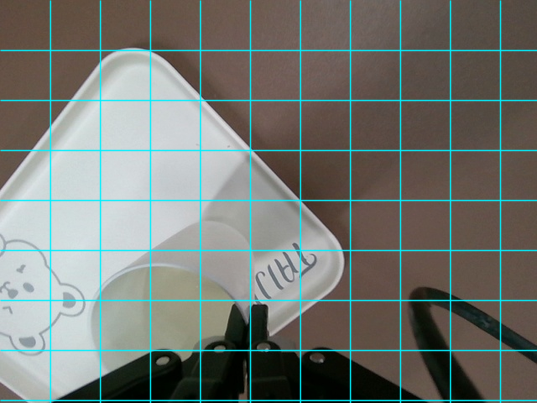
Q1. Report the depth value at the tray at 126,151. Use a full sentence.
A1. In camera coordinates, the tray at 126,151 has a depth of 22.9 cm.

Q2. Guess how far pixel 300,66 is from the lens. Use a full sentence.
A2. The camera is separated from pixel 300,66 by 20.9 cm.

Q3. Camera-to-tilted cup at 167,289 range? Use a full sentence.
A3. The camera is separated from the tilted cup at 167,289 by 19.8 cm.

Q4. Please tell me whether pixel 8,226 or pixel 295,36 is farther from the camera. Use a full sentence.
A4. Of pixel 8,226 and pixel 295,36, the camera is farther from pixel 8,226.

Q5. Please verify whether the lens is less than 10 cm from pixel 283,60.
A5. No

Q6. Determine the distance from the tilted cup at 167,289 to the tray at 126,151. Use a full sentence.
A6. The direct distance between the tilted cup at 167,289 and the tray at 126,151 works out to 10.2 cm.

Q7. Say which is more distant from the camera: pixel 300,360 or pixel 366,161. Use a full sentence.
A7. Of pixel 300,360 and pixel 366,161, the more remote from the camera is pixel 366,161.

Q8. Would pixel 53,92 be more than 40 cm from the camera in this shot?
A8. No

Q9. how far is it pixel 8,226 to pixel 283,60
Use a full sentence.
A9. The segment joining pixel 8,226 and pixel 283,60 has a length of 24.4 cm.

